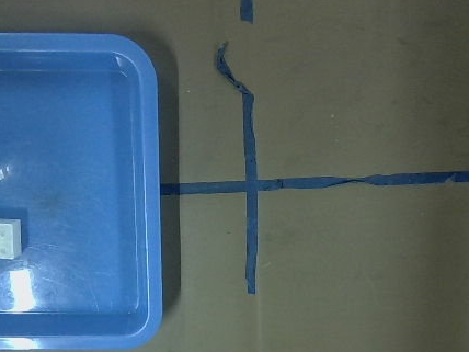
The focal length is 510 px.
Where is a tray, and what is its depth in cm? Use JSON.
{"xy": [31, 128], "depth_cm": 43.5}
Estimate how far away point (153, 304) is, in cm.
44.6
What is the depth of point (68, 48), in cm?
38.9
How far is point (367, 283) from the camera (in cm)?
47.9
